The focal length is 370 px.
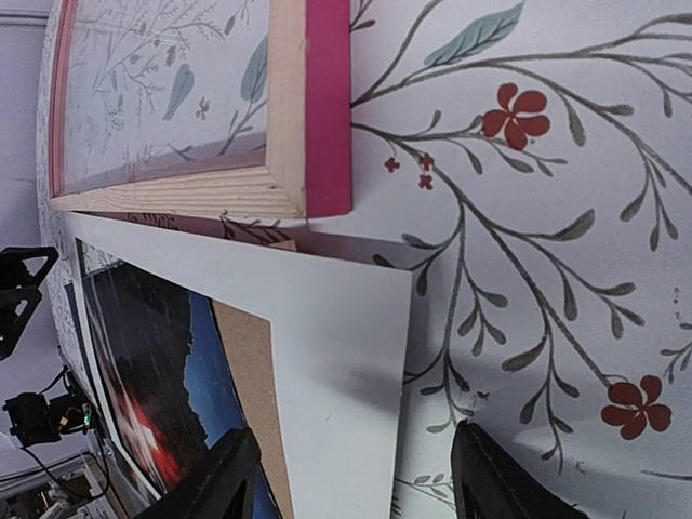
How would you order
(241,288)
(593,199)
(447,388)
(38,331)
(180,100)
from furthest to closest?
(38,331)
(180,100)
(241,288)
(447,388)
(593,199)

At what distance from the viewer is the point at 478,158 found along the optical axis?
81mm

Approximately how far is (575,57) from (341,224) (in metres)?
0.077

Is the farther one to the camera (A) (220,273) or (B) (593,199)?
(A) (220,273)

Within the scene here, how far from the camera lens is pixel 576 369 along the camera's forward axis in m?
0.074

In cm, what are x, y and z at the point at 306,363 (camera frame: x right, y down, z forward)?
(-1.4, 3.5, 11.6)

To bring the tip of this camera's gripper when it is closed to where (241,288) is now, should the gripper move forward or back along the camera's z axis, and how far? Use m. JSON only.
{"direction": "forward", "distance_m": 0.036}

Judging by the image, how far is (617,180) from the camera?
63 millimetres

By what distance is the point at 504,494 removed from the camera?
6.1 cm

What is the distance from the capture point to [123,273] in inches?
8.28

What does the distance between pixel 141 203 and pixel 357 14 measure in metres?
0.122

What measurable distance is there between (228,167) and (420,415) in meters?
0.099

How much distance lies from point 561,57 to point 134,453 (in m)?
0.465

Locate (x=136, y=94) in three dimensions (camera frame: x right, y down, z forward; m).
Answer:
(-0.127, -0.098, 0.182)

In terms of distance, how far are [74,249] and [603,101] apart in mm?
457

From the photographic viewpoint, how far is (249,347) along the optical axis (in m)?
0.136

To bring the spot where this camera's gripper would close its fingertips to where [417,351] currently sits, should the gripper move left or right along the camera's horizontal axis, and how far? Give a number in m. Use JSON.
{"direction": "right", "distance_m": 0.018}

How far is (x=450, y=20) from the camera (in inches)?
3.03

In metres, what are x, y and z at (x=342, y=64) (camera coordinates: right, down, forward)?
(-0.002, -0.054, 0.093)

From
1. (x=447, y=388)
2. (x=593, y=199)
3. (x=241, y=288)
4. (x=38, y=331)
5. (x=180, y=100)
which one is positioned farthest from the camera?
(x=38, y=331)

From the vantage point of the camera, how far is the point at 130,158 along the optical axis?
19.5cm

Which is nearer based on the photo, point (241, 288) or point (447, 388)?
point (447, 388)

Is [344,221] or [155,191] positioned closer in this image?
[344,221]

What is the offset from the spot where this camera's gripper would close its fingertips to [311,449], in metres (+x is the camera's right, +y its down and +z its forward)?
(-0.015, 0.019, 0.031)

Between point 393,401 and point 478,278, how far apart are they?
4.3 cm

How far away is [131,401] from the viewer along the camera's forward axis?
0.272m

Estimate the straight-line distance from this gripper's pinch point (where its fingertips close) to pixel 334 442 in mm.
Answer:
27
